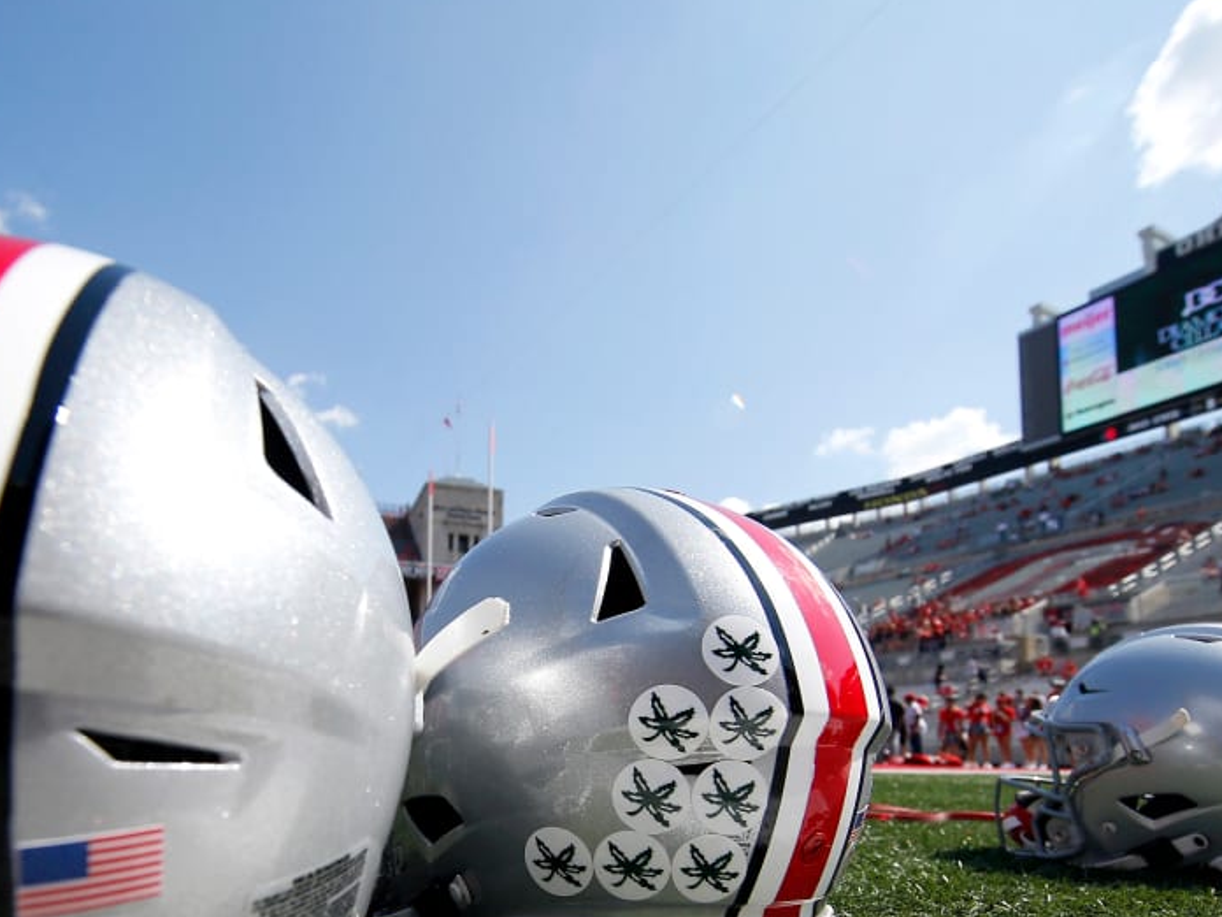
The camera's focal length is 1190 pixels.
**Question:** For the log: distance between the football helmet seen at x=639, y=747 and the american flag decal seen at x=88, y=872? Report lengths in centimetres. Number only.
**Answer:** 24.9

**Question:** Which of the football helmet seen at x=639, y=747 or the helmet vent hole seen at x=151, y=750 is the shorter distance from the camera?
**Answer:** helmet vent hole

